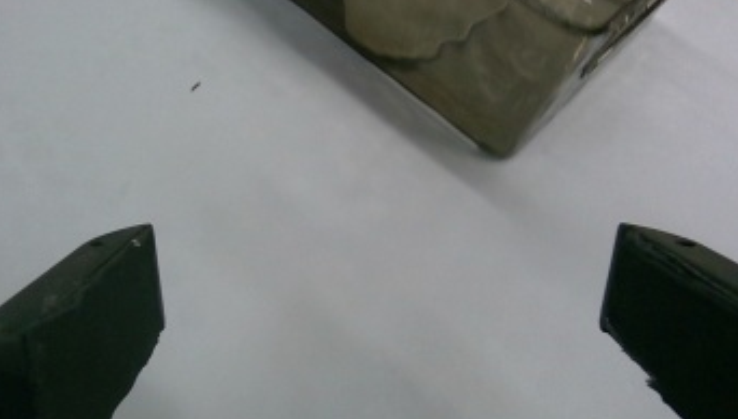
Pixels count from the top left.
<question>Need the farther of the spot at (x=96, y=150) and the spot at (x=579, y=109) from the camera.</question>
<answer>Given the spot at (x=96, y=150) and the spot at (x=579, y=109), the farther one from the lens is the spot at (x=579, y=109).</answer>
